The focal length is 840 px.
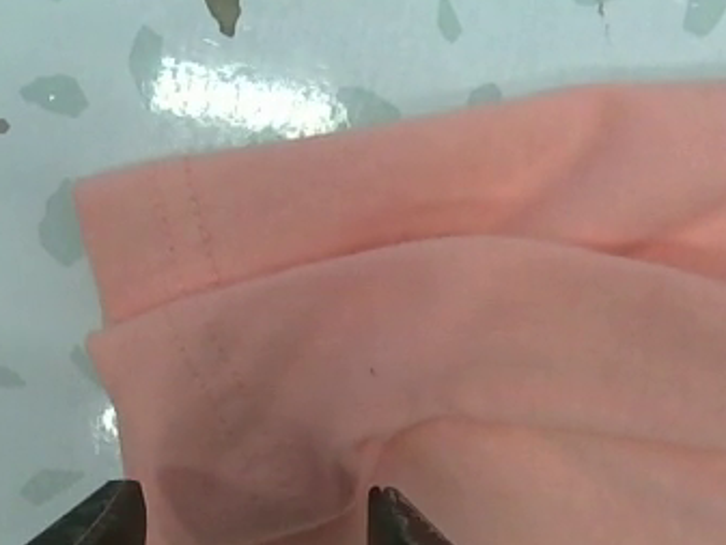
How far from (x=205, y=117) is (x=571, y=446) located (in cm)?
9.6

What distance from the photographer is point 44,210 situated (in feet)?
0.56

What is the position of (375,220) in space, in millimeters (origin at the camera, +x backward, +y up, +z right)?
(-163, 9, 2)

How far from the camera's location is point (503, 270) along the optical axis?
15.8 centimetres

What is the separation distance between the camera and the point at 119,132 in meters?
0.17

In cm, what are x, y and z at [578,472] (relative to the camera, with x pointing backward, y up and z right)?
(-16.5, -4.0, 4.2)

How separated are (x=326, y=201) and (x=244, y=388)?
0.04m

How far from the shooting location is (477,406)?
6.42 inches

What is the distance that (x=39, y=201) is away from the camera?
0.559 ft

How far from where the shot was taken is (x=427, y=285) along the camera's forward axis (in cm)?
15.9

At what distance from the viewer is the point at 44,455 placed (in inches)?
6.84

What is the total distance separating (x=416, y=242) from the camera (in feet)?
0.53

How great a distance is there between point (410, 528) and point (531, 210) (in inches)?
2.74

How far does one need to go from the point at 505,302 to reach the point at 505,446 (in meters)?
0.03

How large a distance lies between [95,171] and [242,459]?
0.07 meters

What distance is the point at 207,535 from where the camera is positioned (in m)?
0.17

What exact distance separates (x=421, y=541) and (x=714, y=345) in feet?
0.25

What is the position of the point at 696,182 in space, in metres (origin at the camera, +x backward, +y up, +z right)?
(-0.158, 0.016, 0.060)
